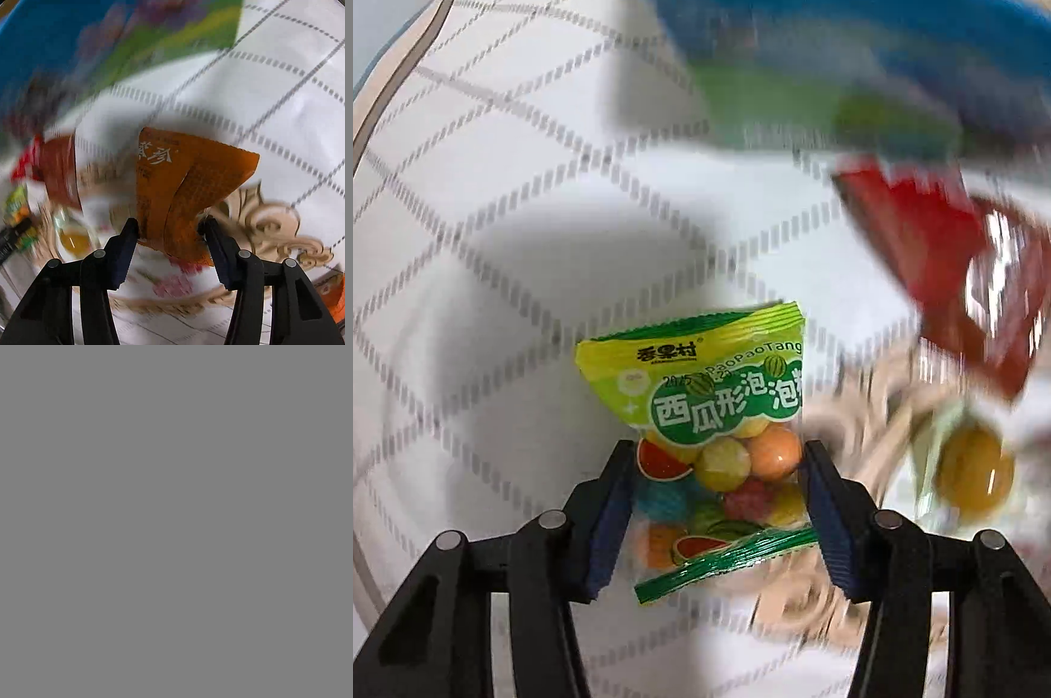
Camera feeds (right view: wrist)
**Question:** camera to the red packet at pixel (927, 243) distance pls
Answer in a sentence.
**Answer:** The red packet at pixel (927, 243) lies at roughly 12 centimeters from the camera.

**Question:** I want to know how far the yellow jelly cup at pixel (972, 469) is from the camera. Answer in a sentence.
**Answer:** The camera sees the yellow jelly cup at pixel (972, 469) at a depth of 11 centimeters.

**Question:** Given pixel (512, 287) and pixel (495, 549), return the one closer to the camera. Answer in a sentence.
**Answer:** Of pixel (512, 287) and pixel (495, 549), nearest the camera position is pixel (495, 549).

**Question:** If I'm looking through this camera, how far away is pixel (460, 85)? Answer in a sentence.
**Answer:** Pixel (460, 85) lies at roughly 12 centimeters from the camera.

**Question:** How far does the camera sit from pixel (487, 223)? Answer in a sentence.
**Answer:** The z-distance from the camera to pixel (487, 223) is 11 centimeters.

